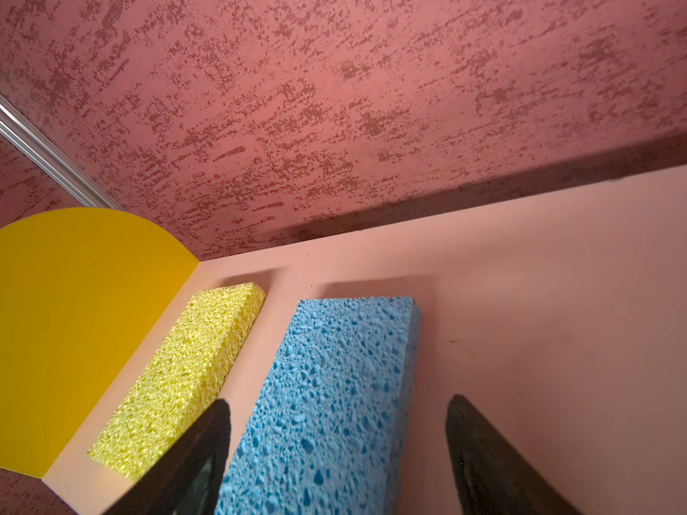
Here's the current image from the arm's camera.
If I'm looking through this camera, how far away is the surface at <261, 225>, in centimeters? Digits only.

47

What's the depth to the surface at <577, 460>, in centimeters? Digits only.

9

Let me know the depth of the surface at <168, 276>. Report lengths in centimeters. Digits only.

30

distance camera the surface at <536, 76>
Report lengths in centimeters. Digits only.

23

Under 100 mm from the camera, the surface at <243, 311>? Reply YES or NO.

NO.

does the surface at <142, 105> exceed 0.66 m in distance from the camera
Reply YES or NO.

NO.

